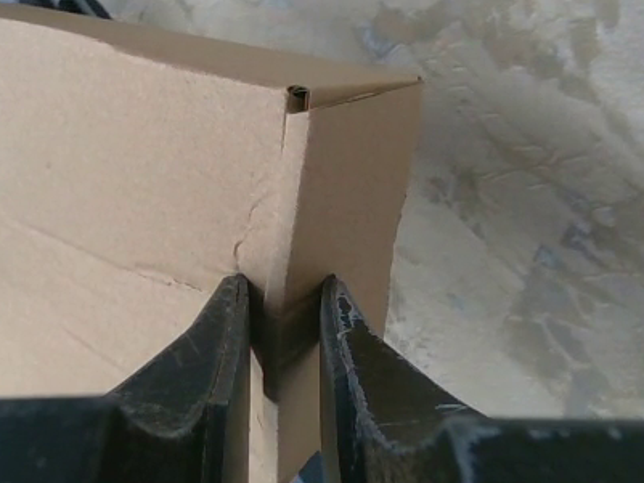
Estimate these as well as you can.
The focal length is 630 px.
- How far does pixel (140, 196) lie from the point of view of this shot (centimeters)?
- It's 15.0 centimeters away.
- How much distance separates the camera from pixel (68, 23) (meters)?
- It's 0.171 meters away.
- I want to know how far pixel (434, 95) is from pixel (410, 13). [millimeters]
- roughly 33 millimeters
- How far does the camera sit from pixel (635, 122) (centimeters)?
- It's 19.4 centimeters away.
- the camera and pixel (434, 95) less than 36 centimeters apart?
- Yep.
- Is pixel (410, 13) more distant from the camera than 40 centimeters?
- Nope.
